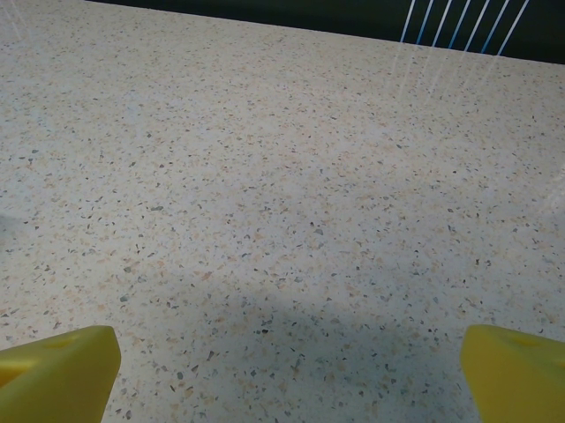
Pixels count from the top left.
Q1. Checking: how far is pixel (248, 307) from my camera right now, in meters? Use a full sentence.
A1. The z-distance from the camera to pixel (248, 307) is 0.178 meters.

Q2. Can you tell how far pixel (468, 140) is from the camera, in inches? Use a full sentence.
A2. The z-distance from the camera to pixel (468, 140) is 10.9 inches.

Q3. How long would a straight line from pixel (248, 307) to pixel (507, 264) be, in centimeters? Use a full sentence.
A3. A straight line from pixel (248, 307) to pixel (507, 264) would be 15.3 centimeters long.

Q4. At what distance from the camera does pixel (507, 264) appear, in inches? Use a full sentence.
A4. The distance between the lens and pixel (507, 264) is 8.0 inches.

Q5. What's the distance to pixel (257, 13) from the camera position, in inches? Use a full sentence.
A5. From the lens, pixel (257, 13) is about 16.3 inches away.

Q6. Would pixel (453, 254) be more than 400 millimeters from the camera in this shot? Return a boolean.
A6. false

